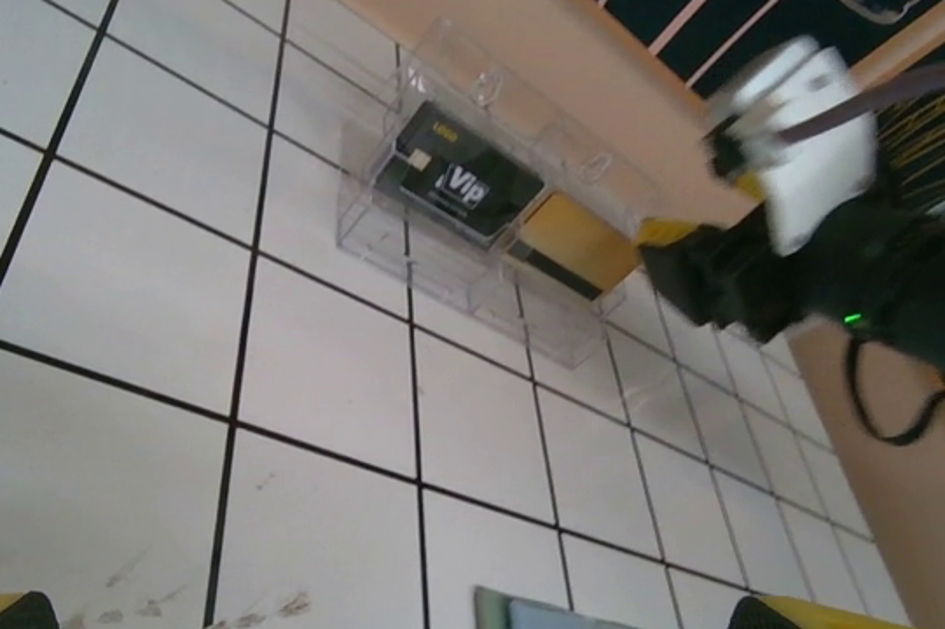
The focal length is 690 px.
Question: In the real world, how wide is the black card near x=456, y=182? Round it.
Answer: about 0.05 metres

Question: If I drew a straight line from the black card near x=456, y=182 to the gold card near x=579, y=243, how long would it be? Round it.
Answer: about 0.09 metres

